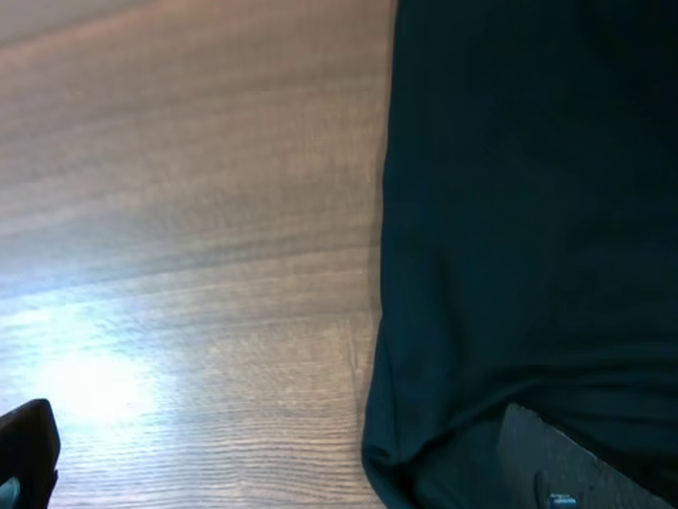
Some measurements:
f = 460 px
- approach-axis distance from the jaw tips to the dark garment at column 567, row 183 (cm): 19
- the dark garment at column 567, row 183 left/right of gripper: right
